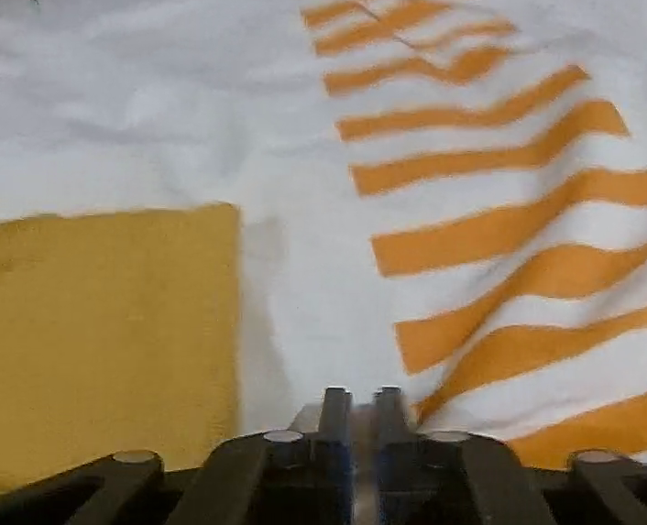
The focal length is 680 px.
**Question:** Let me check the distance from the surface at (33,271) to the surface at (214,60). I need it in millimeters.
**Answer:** 119 millimeters.

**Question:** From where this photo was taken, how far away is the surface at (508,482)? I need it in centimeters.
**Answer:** 8.1 centimeters.

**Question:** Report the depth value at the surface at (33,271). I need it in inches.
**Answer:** 7.4 inches.

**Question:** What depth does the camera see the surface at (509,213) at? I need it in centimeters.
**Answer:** 18.2 centimeters.

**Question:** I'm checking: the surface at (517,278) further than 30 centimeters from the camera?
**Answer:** No.

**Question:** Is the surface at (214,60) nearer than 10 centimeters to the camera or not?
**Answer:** No.

